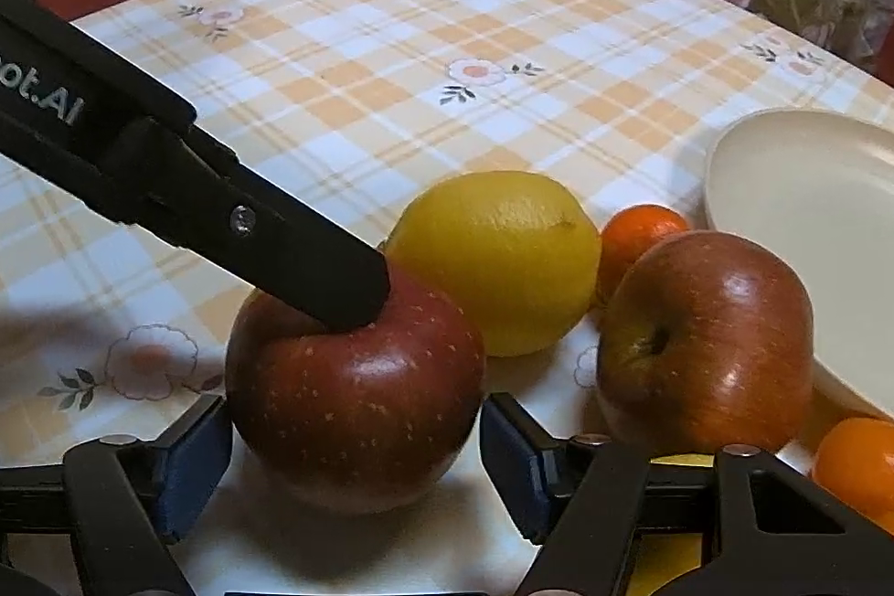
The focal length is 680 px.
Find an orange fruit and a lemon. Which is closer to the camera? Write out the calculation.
Orange fruit: at (633, 229), depth ≈ 20.2 cm
Lemon: at (506, 241), depth ≈ 18.0 cm
Comparison: 18.0 < 20.2
Answer: lemon
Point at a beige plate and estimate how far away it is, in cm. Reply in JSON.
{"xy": [806, 188], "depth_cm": 26.5}
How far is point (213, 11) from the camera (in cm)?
41.8
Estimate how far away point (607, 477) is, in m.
0.09
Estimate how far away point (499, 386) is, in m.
0.20
